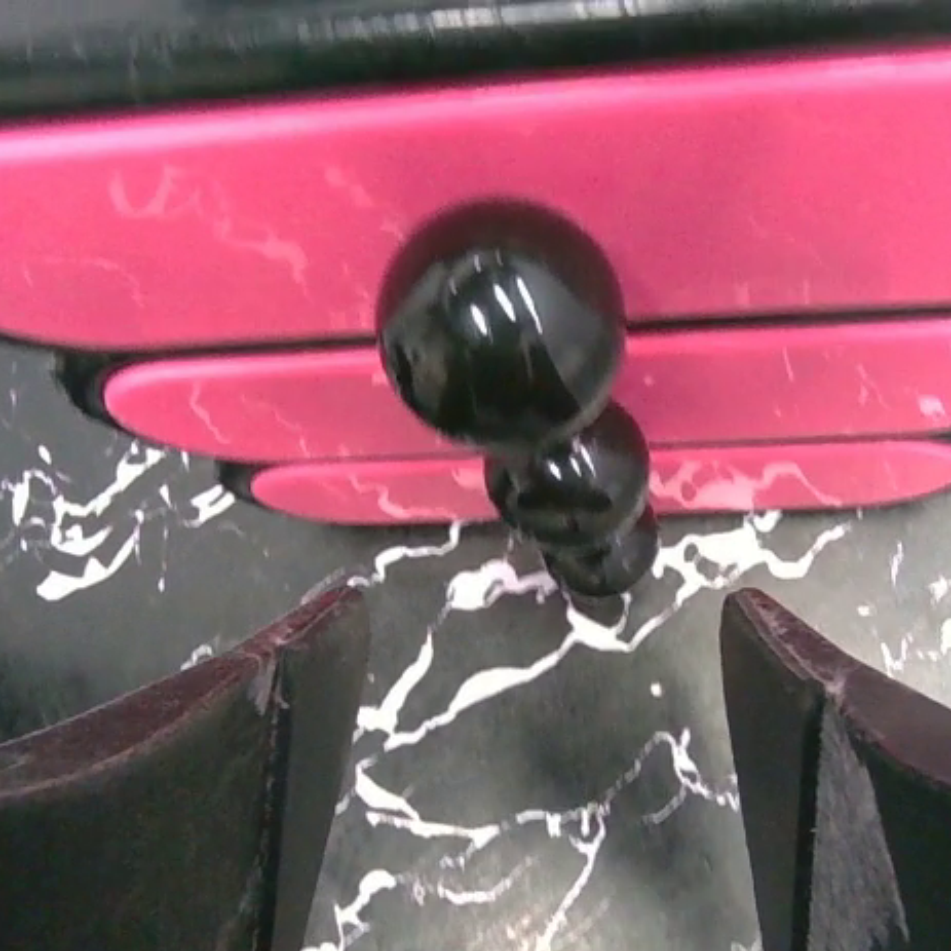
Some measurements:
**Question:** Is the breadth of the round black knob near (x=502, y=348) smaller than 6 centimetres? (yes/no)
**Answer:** Yes.

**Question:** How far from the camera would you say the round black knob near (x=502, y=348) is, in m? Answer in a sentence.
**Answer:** In this image, the depth of the round black knob near (x=502, y=348) is roughly 0.10 metres.

